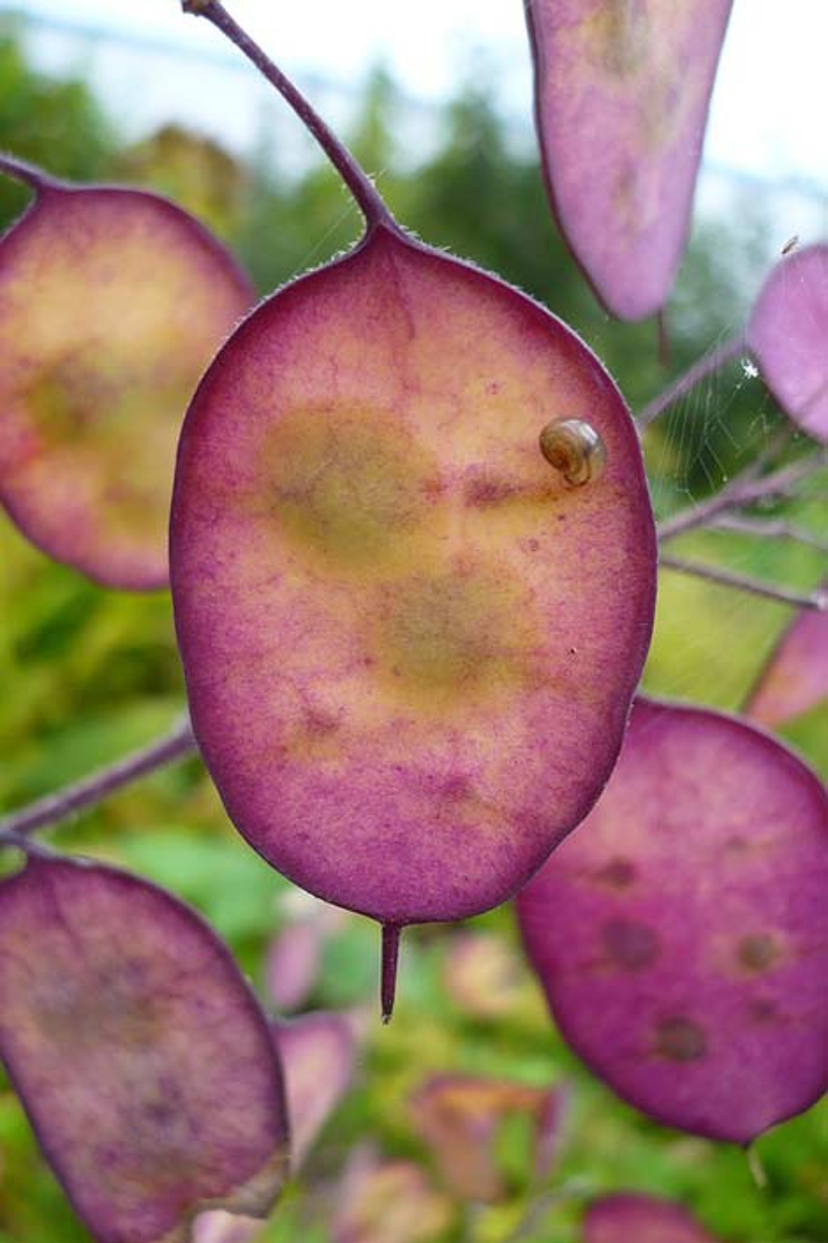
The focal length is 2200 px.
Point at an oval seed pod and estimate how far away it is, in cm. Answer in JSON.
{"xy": [409, 581], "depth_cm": 14.1}
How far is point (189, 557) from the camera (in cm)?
13.7
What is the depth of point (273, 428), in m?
0.14
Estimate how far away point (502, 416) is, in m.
0.14
